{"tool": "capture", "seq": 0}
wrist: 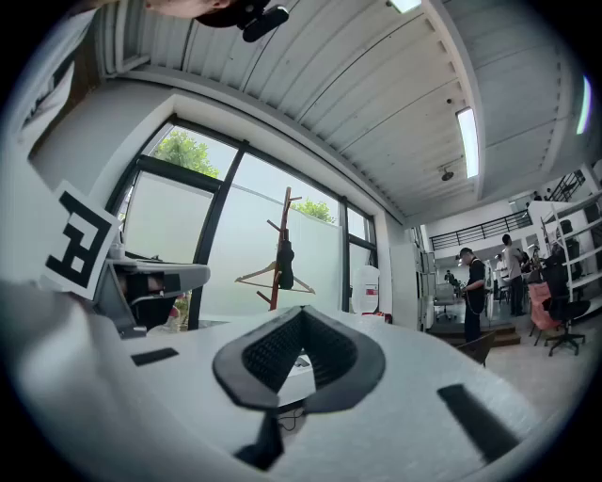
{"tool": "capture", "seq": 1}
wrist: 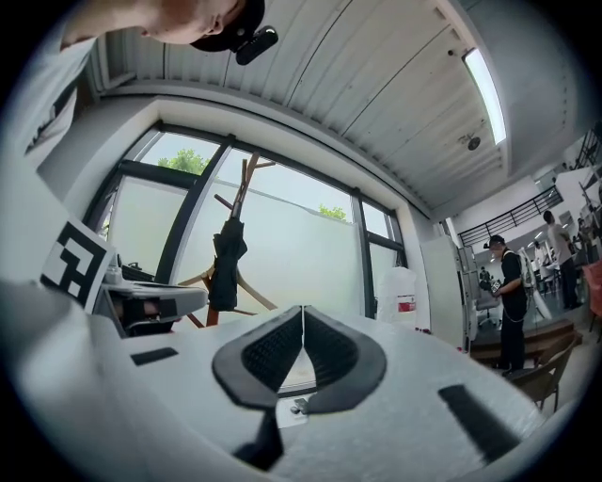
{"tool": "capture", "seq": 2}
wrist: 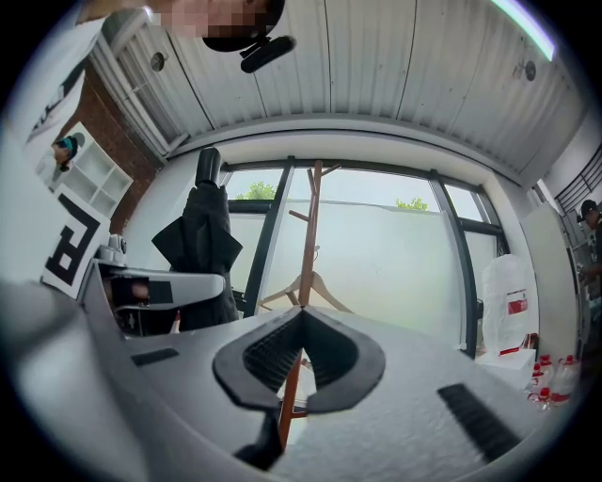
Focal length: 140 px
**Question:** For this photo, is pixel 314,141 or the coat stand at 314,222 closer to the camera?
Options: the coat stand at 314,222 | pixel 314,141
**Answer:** the coat stand at 314,222

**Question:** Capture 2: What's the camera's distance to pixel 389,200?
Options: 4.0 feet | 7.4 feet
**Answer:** 4.0 feet

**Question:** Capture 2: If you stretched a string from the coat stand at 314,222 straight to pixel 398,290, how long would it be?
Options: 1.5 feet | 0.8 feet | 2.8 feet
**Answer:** 2.8 feet

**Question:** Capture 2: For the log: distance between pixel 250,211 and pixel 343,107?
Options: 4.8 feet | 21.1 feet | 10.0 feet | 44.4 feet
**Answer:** 4.8 feet

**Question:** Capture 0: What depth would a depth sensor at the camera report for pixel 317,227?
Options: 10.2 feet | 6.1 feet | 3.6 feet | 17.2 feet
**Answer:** 6.1 feet

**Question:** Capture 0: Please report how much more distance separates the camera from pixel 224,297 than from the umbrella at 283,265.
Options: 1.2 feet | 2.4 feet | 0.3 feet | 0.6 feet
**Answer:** 1.2 feet

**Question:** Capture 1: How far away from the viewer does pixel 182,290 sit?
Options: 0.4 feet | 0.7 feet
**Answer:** 0.4 feet

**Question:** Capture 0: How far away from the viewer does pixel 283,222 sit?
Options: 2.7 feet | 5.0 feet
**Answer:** 2.7 feet

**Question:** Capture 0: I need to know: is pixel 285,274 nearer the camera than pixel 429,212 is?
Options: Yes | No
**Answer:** Yes

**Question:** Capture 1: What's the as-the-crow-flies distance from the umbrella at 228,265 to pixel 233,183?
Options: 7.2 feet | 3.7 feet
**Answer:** 3.7 feet

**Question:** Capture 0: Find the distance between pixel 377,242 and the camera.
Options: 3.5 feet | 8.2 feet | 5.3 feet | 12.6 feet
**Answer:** 8.2 feet

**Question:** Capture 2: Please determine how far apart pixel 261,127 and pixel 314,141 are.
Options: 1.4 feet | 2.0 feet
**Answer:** 2.0 feet

